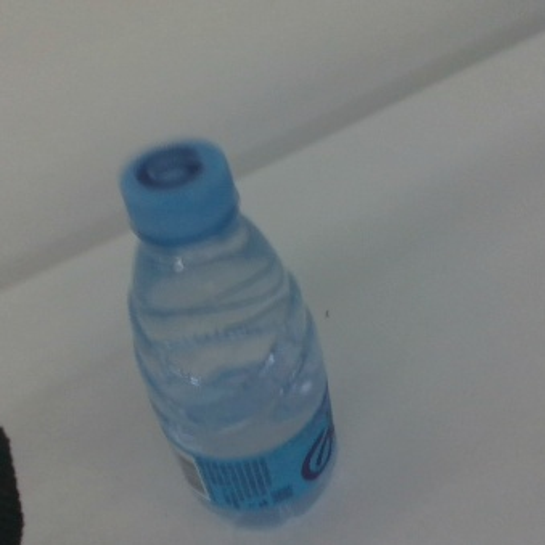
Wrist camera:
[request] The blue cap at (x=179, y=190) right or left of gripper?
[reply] left
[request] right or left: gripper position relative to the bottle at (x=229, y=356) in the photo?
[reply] right
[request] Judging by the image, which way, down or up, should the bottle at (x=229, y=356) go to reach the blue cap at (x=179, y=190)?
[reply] up
